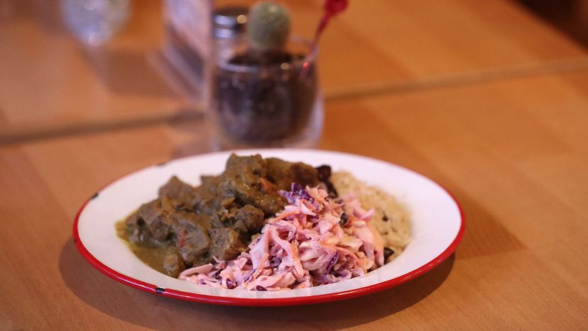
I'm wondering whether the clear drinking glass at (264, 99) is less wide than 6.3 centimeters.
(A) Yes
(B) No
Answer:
(B)
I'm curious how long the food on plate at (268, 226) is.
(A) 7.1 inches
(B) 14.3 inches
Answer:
(A)
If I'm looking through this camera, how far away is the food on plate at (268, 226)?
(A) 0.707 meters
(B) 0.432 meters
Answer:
(A)
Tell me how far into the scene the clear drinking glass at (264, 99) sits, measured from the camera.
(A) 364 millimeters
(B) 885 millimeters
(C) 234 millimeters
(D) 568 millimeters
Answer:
(B)
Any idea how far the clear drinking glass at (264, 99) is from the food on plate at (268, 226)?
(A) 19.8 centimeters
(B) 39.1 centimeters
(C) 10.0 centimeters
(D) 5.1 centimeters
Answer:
(A)
